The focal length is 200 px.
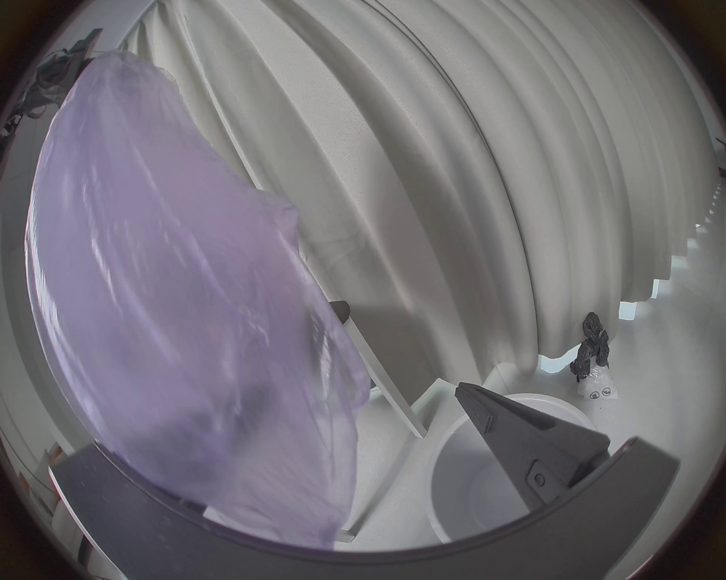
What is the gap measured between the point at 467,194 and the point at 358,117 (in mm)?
243

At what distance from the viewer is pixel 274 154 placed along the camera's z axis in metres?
0.335

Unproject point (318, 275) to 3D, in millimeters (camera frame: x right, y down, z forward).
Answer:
(-92, -33, 399)

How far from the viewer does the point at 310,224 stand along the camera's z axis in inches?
15.01

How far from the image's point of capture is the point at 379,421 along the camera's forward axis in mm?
564

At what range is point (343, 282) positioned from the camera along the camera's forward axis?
42.1cm

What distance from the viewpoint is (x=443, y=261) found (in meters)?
0.360

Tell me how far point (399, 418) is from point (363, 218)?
1.926ft

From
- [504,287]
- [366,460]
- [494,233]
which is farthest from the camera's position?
[366,460]

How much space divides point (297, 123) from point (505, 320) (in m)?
0.677

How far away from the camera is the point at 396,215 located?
1.163ft

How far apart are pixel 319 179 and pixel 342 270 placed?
205mm

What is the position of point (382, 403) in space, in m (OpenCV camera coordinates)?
(0.069, 0.400, 0.632)

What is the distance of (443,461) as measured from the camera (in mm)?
211

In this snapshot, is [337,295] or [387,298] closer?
[337,295]

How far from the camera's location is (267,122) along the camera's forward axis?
317 mm

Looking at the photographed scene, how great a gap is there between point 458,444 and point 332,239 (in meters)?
0.436

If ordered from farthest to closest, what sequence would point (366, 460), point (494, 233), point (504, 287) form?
point (366, 460) > point (504, 287) > point (494, 233)

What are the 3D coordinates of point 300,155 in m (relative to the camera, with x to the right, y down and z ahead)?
(-0.134, -0.292, 0.358)

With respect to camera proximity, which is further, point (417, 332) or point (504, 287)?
point (417, 332)

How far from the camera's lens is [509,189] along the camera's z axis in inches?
11.34

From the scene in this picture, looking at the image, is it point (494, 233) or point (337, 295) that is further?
point (337, 295)

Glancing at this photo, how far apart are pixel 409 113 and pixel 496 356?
2.115 ft
